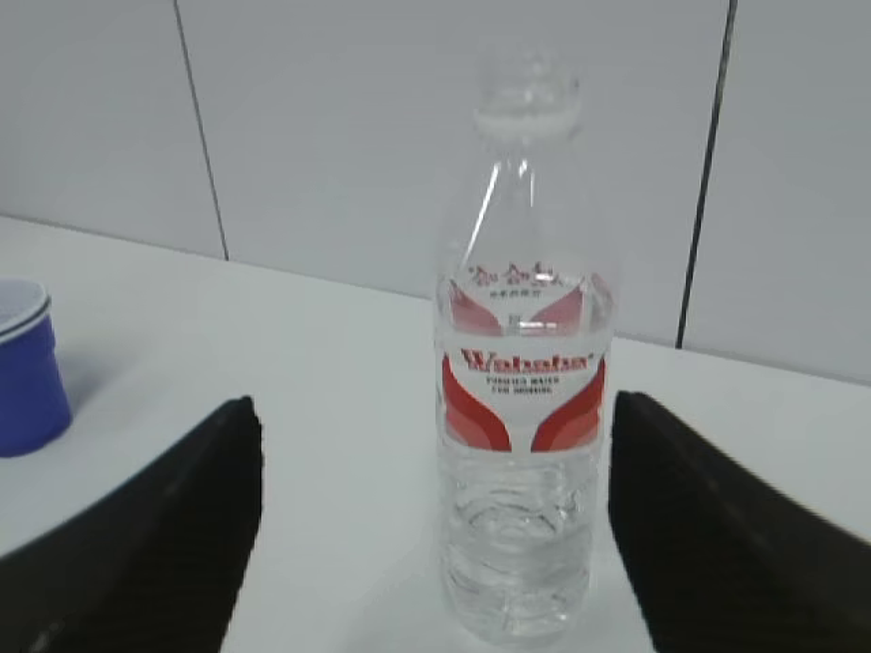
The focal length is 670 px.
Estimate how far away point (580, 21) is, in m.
0.40
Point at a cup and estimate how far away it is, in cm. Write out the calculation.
Location: (22, 381)
Opposite edges: (36, 283), (36, 449)
Apparent size = 449 - 283 = 166 px
True size: about 9.8 cm
Distance from the camera = focal length * true size / apparent size = 670 * 9.8 / 166 = 39.6 cm
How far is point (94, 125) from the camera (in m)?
0.62
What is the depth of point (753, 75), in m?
0.37
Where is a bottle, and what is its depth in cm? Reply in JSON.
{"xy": [524, 449], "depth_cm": 22.0}
